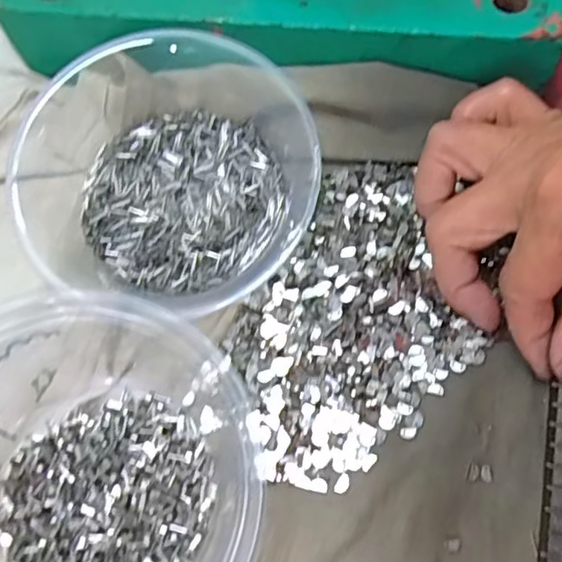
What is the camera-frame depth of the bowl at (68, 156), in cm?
26.5
